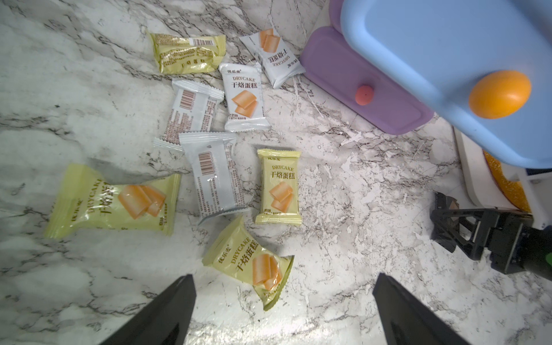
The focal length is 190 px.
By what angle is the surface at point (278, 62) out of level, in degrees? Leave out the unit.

10

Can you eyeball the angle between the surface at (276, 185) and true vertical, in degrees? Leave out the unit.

87

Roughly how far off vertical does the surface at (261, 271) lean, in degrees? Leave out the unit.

74

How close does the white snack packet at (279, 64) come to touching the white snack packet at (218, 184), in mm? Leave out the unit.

86

